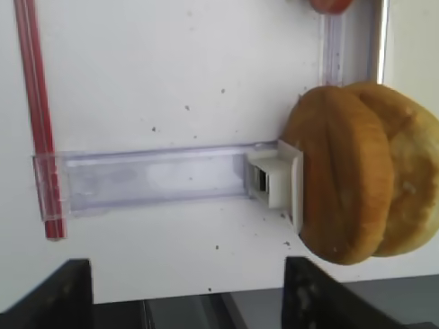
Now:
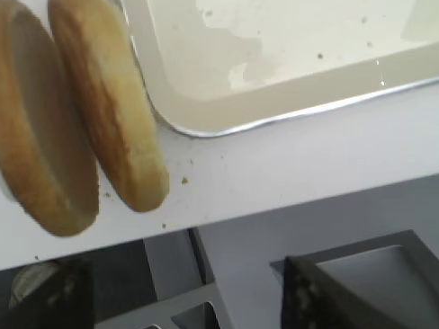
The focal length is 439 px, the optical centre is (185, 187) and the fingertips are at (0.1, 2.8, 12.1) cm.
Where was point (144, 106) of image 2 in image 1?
out of view
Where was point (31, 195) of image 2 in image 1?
[377, 225]
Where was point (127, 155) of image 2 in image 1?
[429, 207]
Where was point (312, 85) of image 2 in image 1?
out of view
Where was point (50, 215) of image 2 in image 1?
[372, 242]
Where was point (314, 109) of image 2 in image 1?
out of view
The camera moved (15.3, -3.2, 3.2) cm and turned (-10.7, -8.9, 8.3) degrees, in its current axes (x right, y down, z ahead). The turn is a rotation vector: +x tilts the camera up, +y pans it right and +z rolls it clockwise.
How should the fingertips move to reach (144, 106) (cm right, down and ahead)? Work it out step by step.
In image 1: out of view, so can't triangulate
Estimated depth ≈ 13.4 cm
Right of the camera = (x - centre x) × depth / focal length = (144 - 185) × 13.4 / 439 = -1.3 cm
Down from the camera = (y - centre y) × depth / focal length = (106 - 187) × 13.4 / 439 = -2.5 cm
Offset = (right, down, depth) - fingertips = (-1.3, -2.5, 13.4) - (0.1, 2.8, 12.1) = (-1.4, -5.3, 1.3) cm
Would closing now pinch that exact spot? no
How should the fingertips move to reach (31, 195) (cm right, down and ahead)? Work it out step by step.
In image 1: (377, 225)
Lens distortion: small
With the camera's turn undone = (377, 225) rotated by (10.7, 8.9, -8.3) degrees = (464, 106)
Disparity in x = 464 - 31 = 433 px
Pixels from centre = 464 - 185 = 279 px
Depth = (focal length × move right - pixels from centre × move ahead) / disparity = (439 × 15.3 - 279 × 3.2) / 433 = (6716.7 - 892.8) / 433 = 5823.9 / 433 = 13.5 cm
Right of the camera = (x - centre x) × depth / focal length = (31 - 185) × 13.5 / 439 = -4.7 cm
Down from the camera = (y - centre y) × depth / focal length = (195 - 187) × 13.5 / 439 = 0.2 cm
Offset = (right, down, depth) - fingertips = (-4.7, 0.2, 13.5) - (0.1, 2.8, 12.1) = (-4.8, -2.6, 1.4) cm
Would closing now pinch that exact spot? no
